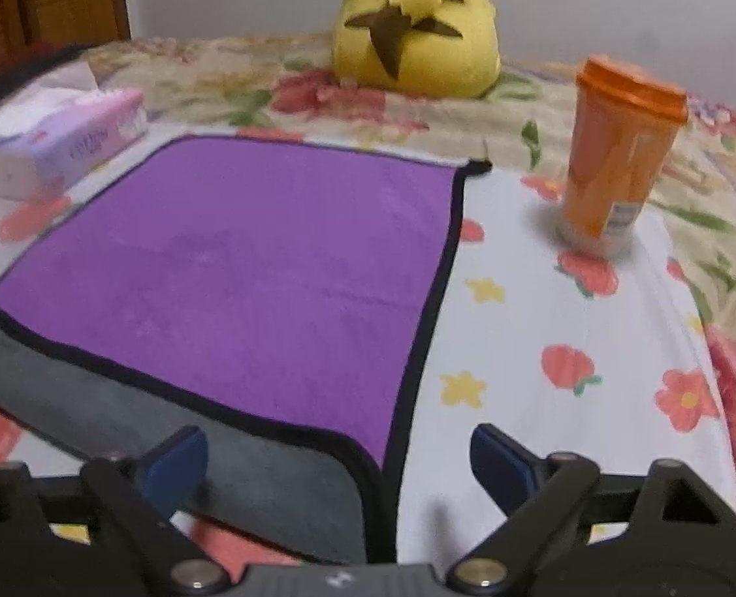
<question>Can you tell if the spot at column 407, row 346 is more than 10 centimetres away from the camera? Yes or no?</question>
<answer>Yes</answer>
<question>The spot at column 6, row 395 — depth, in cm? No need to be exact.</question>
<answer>I'd say 19 centimetres.</answer>
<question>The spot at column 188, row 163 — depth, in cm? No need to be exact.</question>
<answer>About 40 centimetres.</answer>
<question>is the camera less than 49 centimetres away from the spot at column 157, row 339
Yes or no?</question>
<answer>Yes</answer>
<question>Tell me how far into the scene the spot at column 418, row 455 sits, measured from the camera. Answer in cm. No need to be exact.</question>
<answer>Close to 20 centimetres.</answer>
